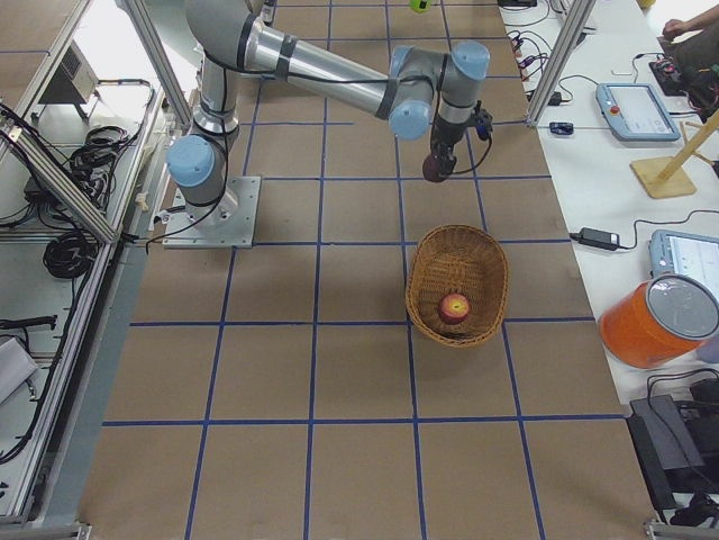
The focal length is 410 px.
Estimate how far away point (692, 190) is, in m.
1.355
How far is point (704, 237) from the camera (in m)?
1.237
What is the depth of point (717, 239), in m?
1.239
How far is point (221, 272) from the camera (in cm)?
114.0
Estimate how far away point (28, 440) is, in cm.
154.6
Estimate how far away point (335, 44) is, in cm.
164.5
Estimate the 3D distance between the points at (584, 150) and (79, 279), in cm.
214.0
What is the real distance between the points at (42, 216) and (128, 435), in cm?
163.5
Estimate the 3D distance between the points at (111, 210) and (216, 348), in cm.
141.4
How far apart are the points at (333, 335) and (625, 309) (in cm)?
71.2
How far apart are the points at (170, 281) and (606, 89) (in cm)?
167.7
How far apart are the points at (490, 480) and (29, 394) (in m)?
1.728
